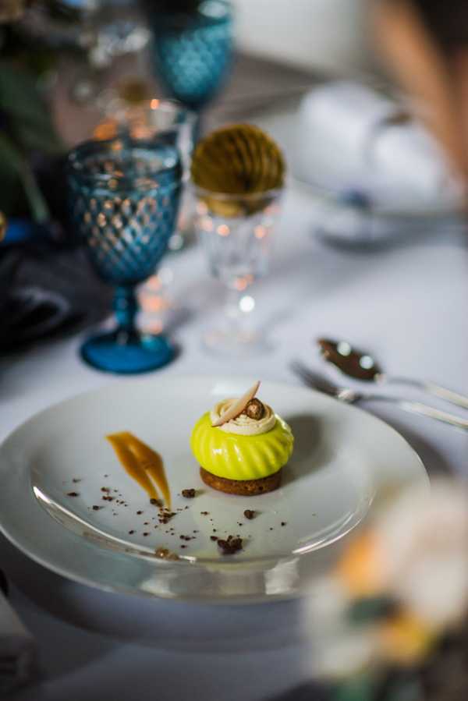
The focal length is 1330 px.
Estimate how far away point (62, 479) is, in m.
0.814
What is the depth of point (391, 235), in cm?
116.9
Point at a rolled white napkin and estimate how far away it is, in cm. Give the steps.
Location: (370, 148)
Endpoints: (300, 109), (459, 196)
Apparent size = sqrt((459 - 300)^2 + (196 - 109)^2) = 181 px
Real size: about 16.6 cm
Depth = focal length * real size / apparent size = 1330 * 16.6 / 181 = 122.0 cm
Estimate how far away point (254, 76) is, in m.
1.526
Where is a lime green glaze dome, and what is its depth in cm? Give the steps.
Location: (241, 450)
Endpoints: (190, 447), (291, 452)
Apparent size = sqrt((291 - 190)^2 + (452 - 447)^2) = 101 px
Real size: about 6.1 cm
Depth = focal length * real size / apparent size = 1330 * 6.1 / 101 = 80.3 cm
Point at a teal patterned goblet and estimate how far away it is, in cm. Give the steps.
Location: (125, 236)
Endpoints: (123, 138), (125, 372)
Apparent size = sqrt((125 - 123)^2 + (372 - 138)^2) = 234 px
Real size: about 16.4 cm
Depth = focal length * real size / apparent size = 1330 * 16.4 / 234 = 93.2 cm
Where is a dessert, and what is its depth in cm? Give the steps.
Location: (242, 445)
Endpoints: (234, 398), (250, 495)
Apparent size = sqrt((250 - 234)^2 + (495 - 398)^2) = 98 px
Real size: about 5.9 cm
Depth = focal length * real size / apparent size = 1330 * 5.9 / 98 = 80.1 cm
